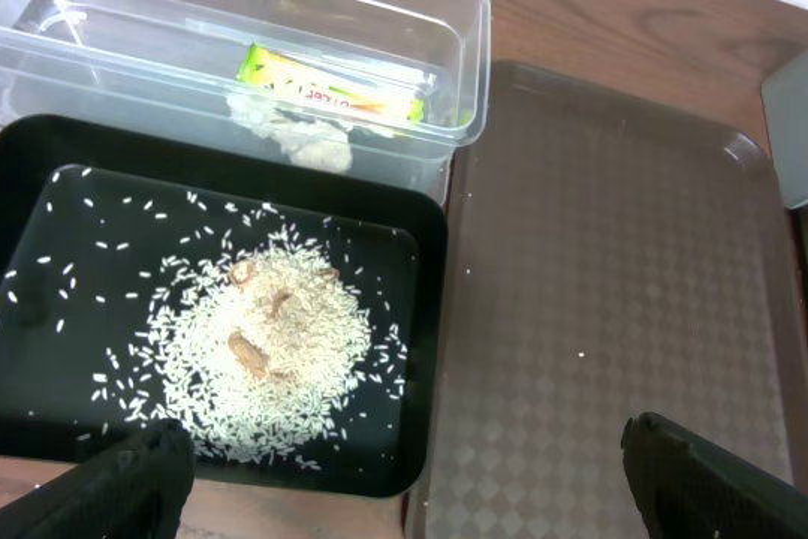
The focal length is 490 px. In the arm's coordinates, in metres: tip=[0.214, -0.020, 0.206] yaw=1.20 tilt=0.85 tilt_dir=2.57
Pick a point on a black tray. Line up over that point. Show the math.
Black tray: at (6, 372)
Where the gripper would land: (319, 453)
Gap right in the image ≈ -0.176 m
Gap up in the image ≈ 0.040 m
Image right, in the arm's axes = (cos(yaw), sin(yaw)) = (cos(1.20), sin(1.20)) = (0.362, 0.932)
Image up, in the arm's axes = (-sin(yaw), cos(yaw)) = (-0.932, 0.362)
Move = gap right × image right + gap up × image up = -0.176 × (0.362, 0.932) + 0.040 × (-0.932, 0.362) = (-0.101, -0.150) m
New position = tip + move = (0.214, -0.020) + (-0.101, -0.150) = (0.113, -0.170) m
Distance to move = √((-0.101)² + (-0.150)²) = 0.181 m
Lined up to begin with (within 0.02 m)? 0.181 ≥ 0.02, so no
